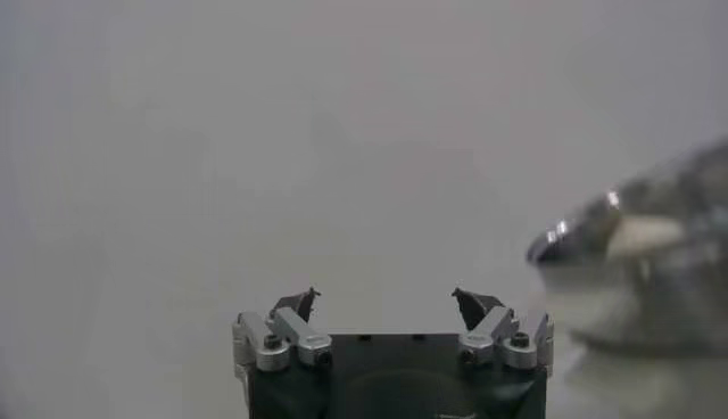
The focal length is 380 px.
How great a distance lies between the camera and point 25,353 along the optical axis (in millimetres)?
604

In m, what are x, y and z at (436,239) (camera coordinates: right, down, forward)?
(0.113, 0.046, 0.603)

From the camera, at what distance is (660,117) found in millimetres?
591

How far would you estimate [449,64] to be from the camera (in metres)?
0.596

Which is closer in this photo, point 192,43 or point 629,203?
point 629,203

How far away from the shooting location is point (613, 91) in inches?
23.30

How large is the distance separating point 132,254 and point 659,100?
34.78 inches

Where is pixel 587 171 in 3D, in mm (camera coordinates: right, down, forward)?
(356, -64, 597)

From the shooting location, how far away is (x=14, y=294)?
1.983 ft

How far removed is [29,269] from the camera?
23.81 inches

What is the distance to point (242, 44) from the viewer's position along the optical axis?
59.7 cm

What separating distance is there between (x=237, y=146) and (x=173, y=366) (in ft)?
1.223

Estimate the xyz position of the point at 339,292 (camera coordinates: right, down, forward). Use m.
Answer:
(-0.043, 0.130, 0.606)

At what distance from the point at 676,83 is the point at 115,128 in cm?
90.1

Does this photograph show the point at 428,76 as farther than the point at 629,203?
Yes

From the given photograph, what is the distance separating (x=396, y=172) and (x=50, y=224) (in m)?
0.570

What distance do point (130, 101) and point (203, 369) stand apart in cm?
44.9

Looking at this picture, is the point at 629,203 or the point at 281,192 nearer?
the point at 629,203

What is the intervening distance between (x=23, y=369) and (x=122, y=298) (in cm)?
19.4

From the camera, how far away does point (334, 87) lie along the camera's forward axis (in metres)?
0.600

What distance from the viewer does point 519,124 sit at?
597 millimetres
